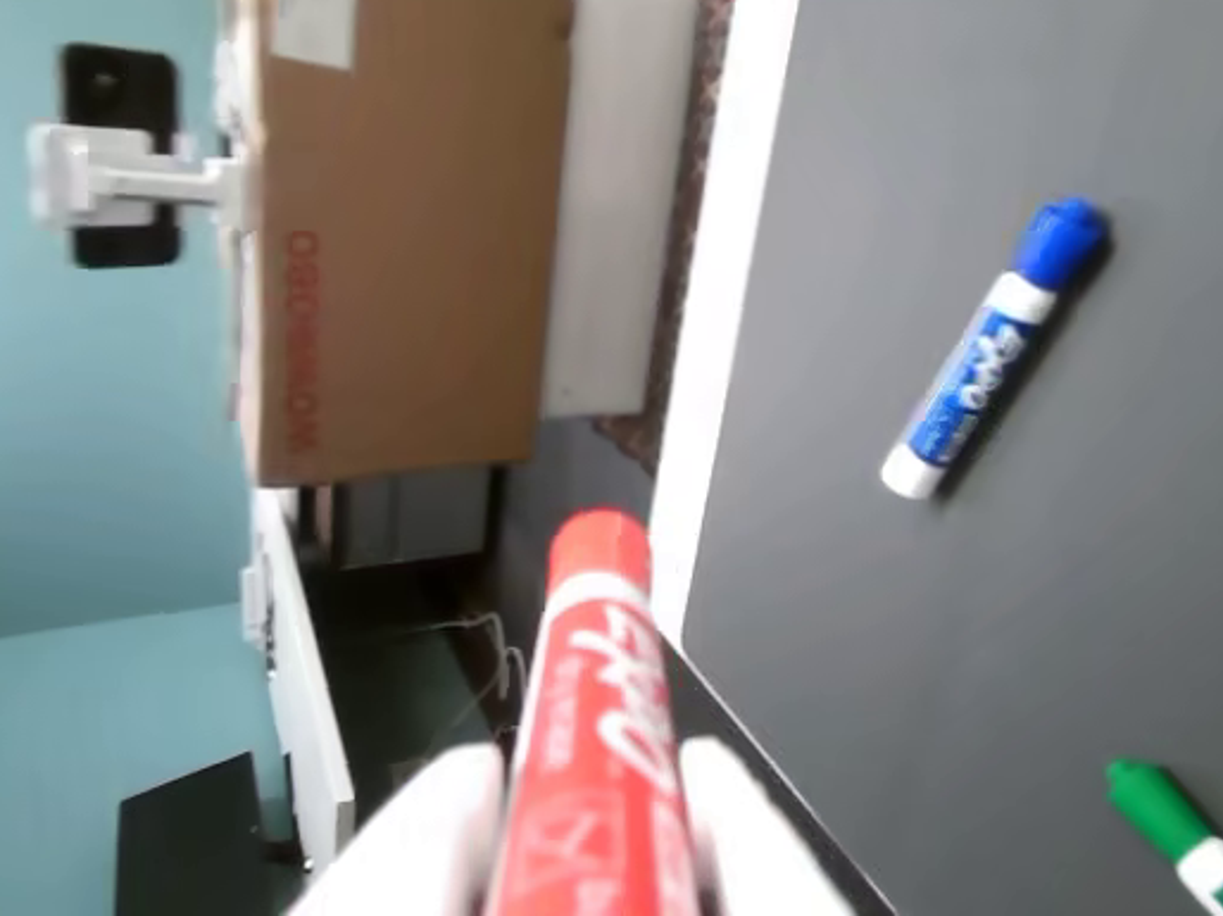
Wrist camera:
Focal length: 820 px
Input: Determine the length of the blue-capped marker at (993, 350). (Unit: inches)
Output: 4.9 inches
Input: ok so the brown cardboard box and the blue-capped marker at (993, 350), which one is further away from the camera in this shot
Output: The brown cardboard box
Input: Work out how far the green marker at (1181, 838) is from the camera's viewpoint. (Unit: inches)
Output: 9.1 inches
